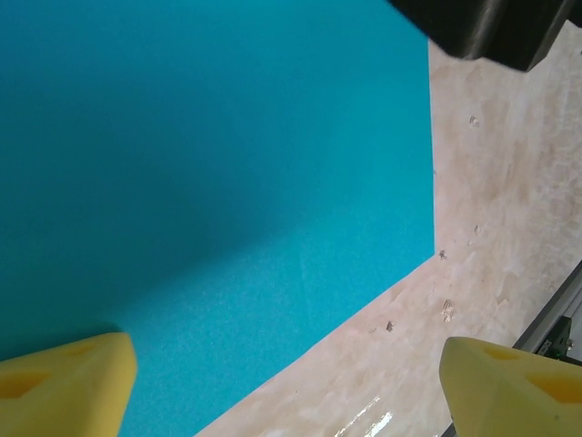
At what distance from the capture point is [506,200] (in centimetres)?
26.2

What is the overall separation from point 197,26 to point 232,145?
0.03 m

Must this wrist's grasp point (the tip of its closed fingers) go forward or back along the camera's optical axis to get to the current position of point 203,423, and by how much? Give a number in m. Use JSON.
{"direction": "forward", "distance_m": 0.019}

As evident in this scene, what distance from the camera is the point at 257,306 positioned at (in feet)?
0.39

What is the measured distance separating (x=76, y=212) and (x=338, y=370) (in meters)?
0.13

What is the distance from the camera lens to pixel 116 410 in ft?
0.28

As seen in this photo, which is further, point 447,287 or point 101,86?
point 447,287

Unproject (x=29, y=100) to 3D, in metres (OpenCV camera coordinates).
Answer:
(-0.052, -0.025, 0.073)

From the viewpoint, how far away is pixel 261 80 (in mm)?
107

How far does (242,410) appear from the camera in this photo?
5.00 inches

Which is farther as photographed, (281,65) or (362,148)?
(362,148)

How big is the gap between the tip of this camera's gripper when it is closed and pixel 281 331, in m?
0.04

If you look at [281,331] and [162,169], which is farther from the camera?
[281,331]

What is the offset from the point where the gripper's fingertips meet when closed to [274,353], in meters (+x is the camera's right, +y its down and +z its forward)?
(-0.005, 0.013, 0.035)

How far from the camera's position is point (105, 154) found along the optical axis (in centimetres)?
8.3

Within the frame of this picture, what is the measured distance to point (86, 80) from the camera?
0.257 feet

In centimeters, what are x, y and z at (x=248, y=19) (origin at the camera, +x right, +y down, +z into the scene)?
(-1.0, -5.7, 10.1)

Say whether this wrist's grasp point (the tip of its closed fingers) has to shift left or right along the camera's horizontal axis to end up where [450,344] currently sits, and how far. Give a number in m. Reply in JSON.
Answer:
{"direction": "right", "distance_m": 0.041}

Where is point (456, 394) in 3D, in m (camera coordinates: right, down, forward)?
(0.041, 0.042, 0.086)

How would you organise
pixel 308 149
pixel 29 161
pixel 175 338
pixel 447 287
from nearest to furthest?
pixel 29 161 < pixel 175 338 < pixel 308 149 < pixel 447 287

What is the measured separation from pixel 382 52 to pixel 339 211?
0.214ft

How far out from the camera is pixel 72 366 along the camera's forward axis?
0.07m

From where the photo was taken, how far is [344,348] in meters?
0.16

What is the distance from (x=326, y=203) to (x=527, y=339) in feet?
1.20

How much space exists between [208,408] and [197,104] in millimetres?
93

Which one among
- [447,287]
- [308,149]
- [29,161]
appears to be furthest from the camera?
[447,287]

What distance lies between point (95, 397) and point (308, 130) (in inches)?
3.78
